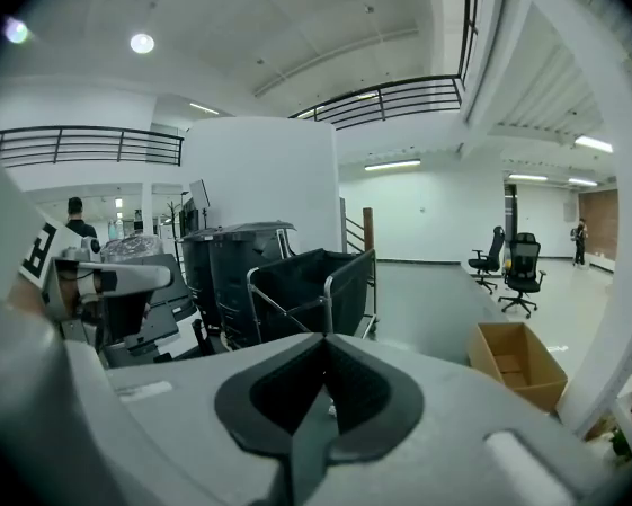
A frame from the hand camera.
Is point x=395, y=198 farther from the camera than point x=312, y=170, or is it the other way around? point x=395, y=198
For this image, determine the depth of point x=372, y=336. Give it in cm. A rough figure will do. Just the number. 139
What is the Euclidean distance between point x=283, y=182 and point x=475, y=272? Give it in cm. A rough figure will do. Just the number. 407
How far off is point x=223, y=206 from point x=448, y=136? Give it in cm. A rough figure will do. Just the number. 367
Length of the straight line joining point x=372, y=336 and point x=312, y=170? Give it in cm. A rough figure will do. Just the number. 164
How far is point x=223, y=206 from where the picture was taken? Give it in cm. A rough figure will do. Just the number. 229
